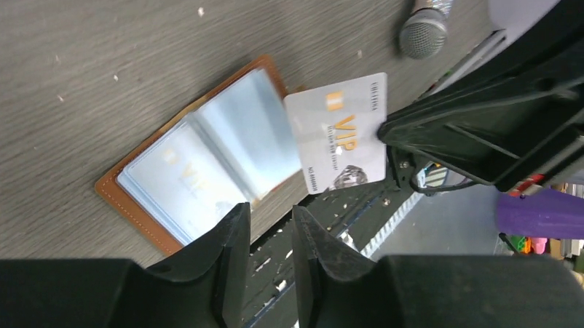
Q1. If tape were laid horizontally from the left edge of the picture, which would it reach only using more tape, the glittery silver microphone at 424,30 or the pale credit card at 336,112?
A1. The glittery silver microphone.

Q2. Were the photo printed and hung upside down on a wall, which of the glittery silver microphone or the pale credit card at 336,112 would be seen nearer the floor?
A2. The glittery silver microphone.

Q3. Turn the picture upside down. Is the pale credit card at 336,112 now to the right or left of the glittery silver microphone?
A3. Right.

Q4. Suppose a cable pulls the glittery silver microphone and the pale credit card at 336,112 toward the lens at the same speed. Does the glittery silver microphone arrive first?
A4. No.

Q5. Which fits the blank to make this true, closer to or farther from: 'the pale credit card at 336,112 is ___ the camera than the glittery silver microphone'?
A5. Closer to.

